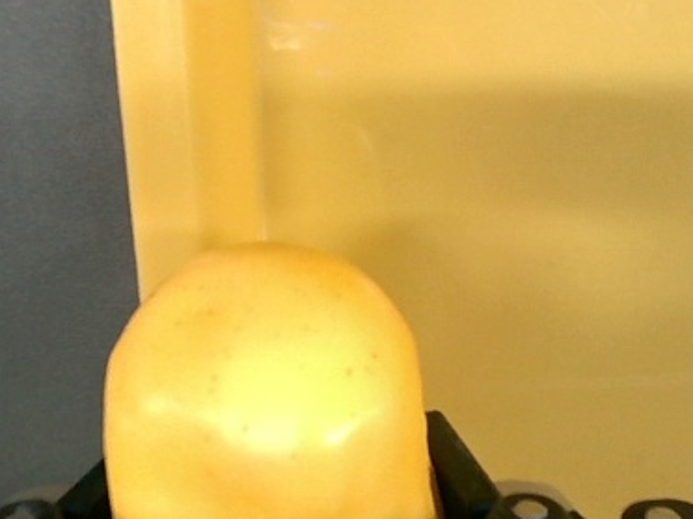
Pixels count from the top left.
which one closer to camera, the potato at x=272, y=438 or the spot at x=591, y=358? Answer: potato at x=272, y=438
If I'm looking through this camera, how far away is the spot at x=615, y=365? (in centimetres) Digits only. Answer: 19.1
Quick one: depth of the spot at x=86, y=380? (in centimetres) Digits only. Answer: 19.0
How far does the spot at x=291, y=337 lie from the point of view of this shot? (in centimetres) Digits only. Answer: 10.5
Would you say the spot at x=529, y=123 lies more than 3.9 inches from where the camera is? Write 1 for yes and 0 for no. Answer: 1
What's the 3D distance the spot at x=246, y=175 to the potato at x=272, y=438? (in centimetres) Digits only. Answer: 7.8
